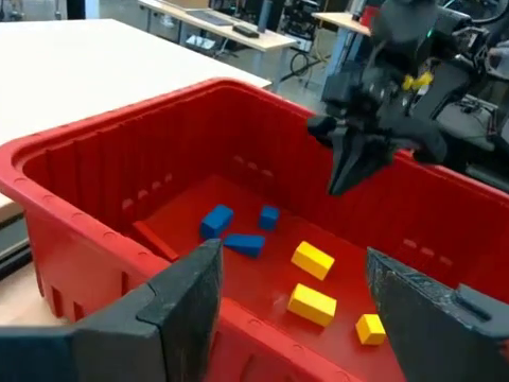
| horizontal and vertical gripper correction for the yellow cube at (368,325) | Right 138 millimeters, then down 273 millimeters |
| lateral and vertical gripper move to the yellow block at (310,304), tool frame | Right 58 millimeters, then down 249 millimeters |
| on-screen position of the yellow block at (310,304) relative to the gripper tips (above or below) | Below |
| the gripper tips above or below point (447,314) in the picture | Above |
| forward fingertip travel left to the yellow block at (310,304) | 298 millimeters |
